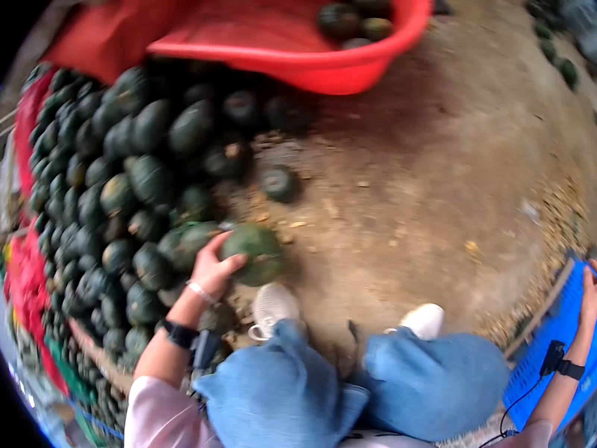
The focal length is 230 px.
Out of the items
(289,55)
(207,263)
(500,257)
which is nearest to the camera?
(289,55)

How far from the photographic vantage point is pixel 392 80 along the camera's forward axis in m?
0.416

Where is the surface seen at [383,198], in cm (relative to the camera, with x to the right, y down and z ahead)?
(18.0, -5.4, 46.4)

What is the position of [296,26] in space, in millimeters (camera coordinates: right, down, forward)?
(-19, -404, 342)

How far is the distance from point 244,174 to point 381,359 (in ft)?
1.461

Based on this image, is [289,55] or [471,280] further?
[471,280]

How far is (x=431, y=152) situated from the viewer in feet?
1.422

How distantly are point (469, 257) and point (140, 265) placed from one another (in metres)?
0.761

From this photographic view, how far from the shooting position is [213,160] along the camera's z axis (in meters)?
0.418

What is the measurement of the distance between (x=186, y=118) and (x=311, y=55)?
245mm

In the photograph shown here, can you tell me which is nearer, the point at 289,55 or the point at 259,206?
the point at 289,55

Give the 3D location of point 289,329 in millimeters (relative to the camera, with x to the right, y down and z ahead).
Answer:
(-24, 219, 441)

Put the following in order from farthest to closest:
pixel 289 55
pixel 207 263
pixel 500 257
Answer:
pixel 500 257 → pixel 207 263 → pixel 289 55

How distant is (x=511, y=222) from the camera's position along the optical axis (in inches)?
16.44

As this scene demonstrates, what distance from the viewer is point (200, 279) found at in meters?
0.338

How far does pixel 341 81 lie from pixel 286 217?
0.302 metres

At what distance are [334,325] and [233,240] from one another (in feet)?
1.072

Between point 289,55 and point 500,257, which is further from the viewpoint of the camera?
point 500,257

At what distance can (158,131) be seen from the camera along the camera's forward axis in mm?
350

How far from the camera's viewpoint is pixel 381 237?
0.476 metres

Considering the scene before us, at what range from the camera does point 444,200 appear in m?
0.445

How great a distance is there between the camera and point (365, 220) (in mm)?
476

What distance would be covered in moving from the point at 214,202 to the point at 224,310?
0.255 meters
